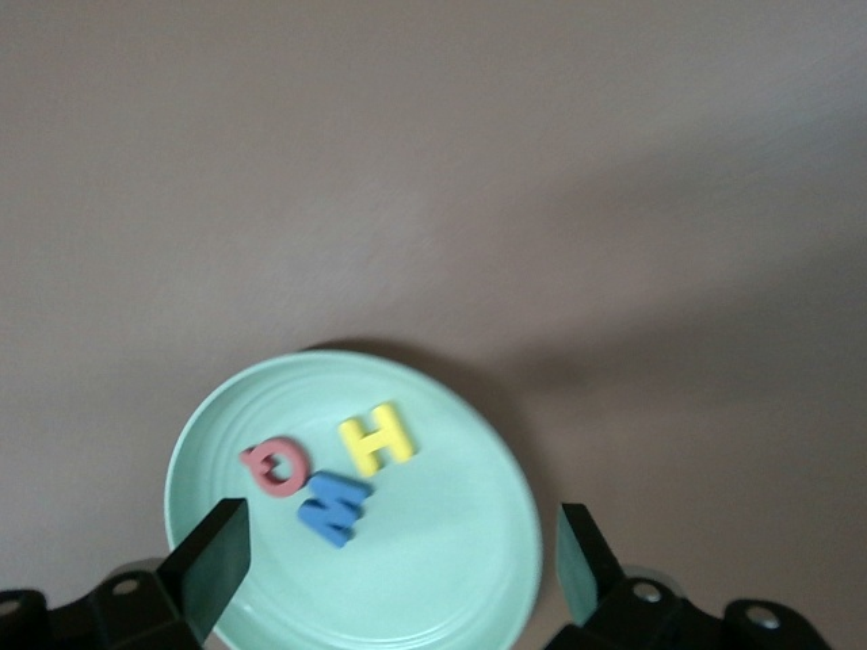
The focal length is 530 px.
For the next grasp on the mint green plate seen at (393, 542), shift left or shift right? left
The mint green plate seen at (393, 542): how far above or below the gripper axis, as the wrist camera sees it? down: 64 millimetres
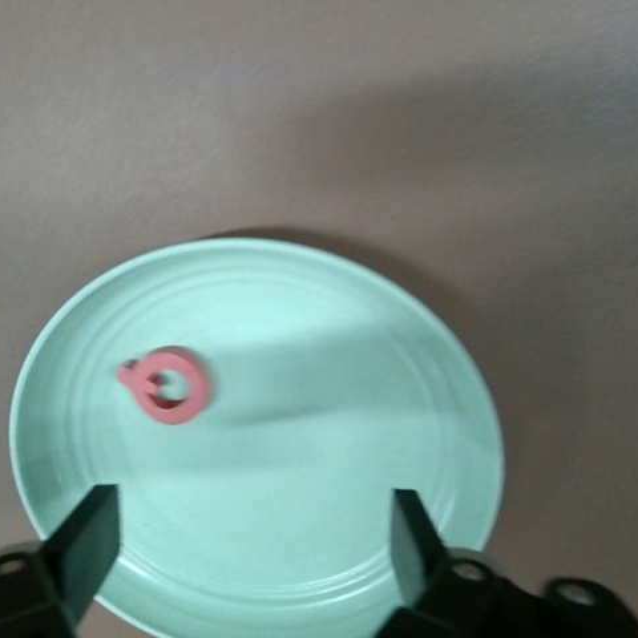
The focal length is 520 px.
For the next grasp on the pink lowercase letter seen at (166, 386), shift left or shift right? left
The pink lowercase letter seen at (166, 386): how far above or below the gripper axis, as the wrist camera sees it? up: 31 millimetres
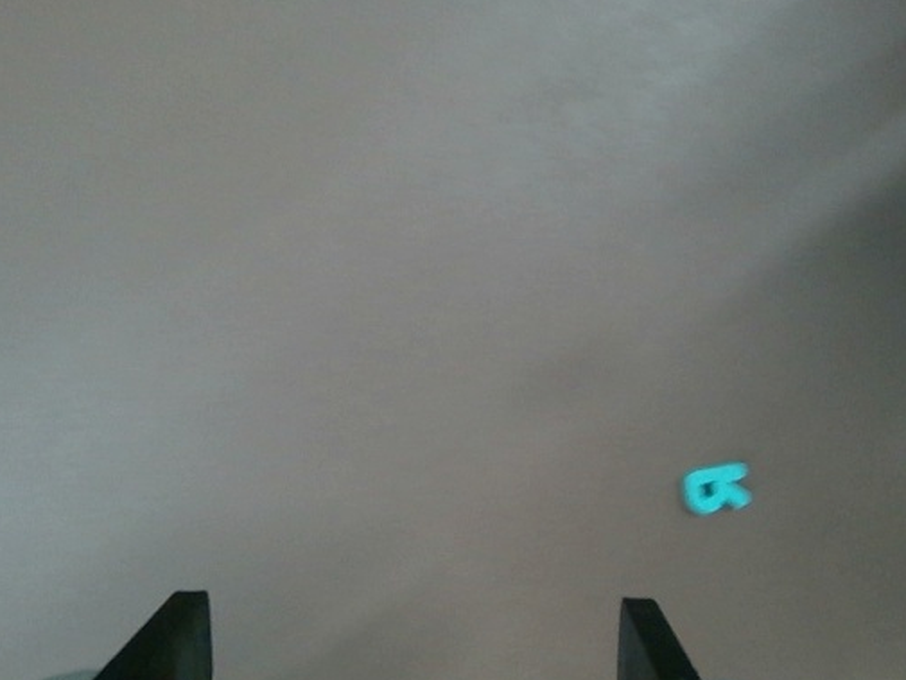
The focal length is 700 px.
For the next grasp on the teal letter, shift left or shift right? right
